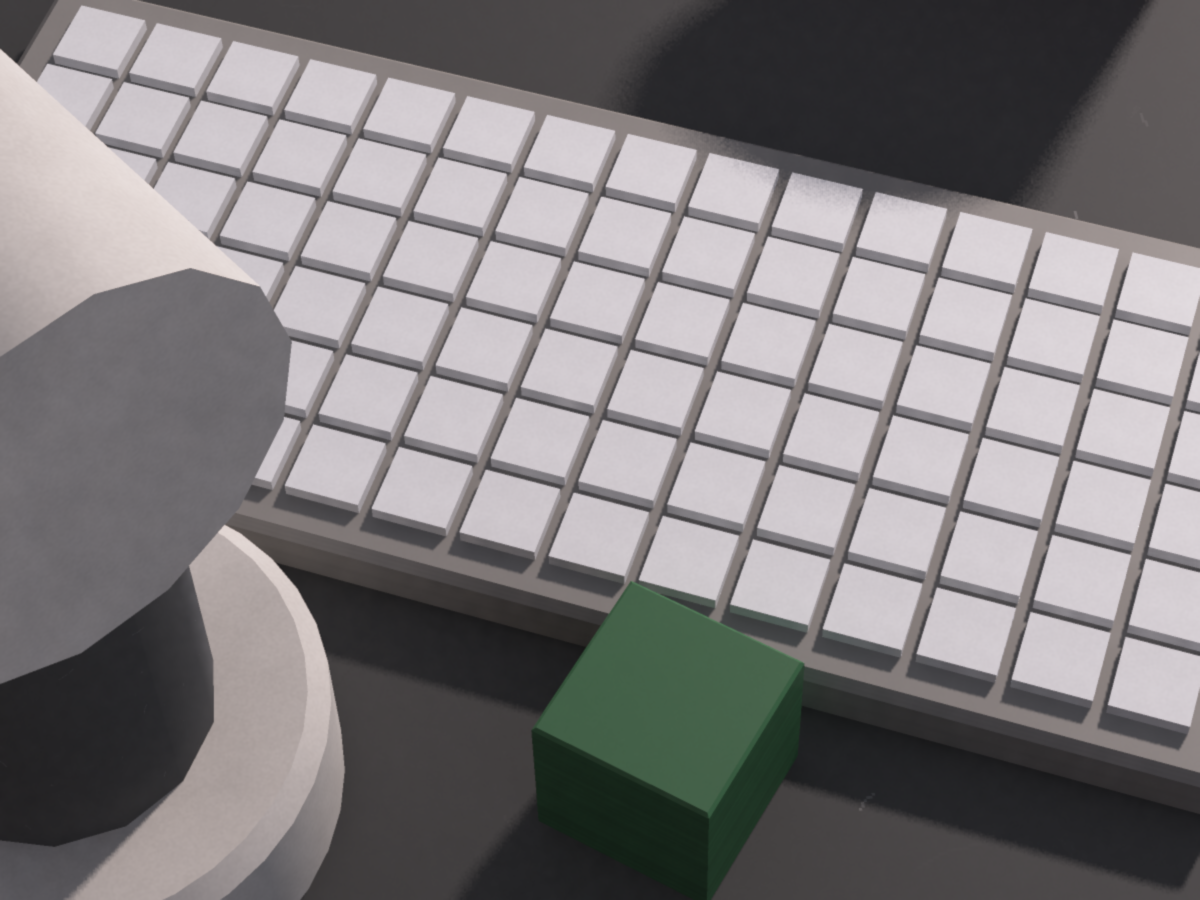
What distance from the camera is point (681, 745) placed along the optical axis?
0.53 meters

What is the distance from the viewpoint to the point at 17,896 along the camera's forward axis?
0.51 meters

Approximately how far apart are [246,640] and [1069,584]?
6.39 inches

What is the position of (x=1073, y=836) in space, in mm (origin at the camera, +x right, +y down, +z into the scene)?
(92, 75, 555)

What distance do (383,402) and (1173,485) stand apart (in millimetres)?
164

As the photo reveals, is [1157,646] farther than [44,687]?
Yes

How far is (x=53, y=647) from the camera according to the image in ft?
1.45

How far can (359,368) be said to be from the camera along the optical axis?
1.975ft

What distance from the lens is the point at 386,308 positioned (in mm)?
611

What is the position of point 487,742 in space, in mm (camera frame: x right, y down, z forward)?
(-22, 58, 570)

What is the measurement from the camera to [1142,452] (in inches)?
23.07

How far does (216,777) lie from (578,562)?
0.293 feet

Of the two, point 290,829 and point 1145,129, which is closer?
point 290,829

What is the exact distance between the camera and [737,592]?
56.9 cm

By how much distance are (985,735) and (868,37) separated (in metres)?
0.19

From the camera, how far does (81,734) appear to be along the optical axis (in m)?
0.49

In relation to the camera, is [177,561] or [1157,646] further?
[1157,646]

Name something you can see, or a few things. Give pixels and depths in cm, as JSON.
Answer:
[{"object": "keyboard", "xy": [696, 386], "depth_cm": 59.8}]
